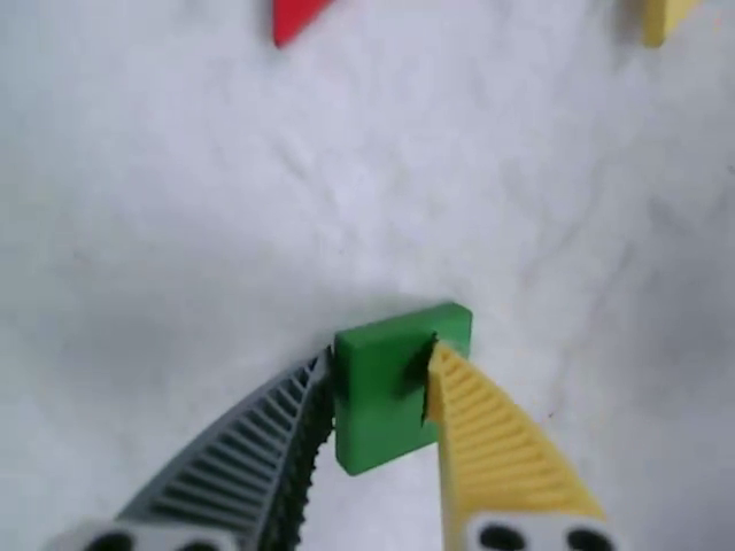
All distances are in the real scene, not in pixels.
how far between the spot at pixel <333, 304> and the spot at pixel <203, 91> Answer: 5.8 cm
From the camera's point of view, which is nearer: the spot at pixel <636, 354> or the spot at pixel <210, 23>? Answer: the spot at pixel <210, 23>
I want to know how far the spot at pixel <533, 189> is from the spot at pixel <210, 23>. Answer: 7.9 cm
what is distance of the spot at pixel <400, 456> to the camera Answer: 13.5 cm
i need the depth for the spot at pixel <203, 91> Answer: 11.4 cm
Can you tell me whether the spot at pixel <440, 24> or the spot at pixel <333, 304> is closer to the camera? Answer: the spot at pixel <440, 24>
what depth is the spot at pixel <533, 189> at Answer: 12.0 cm
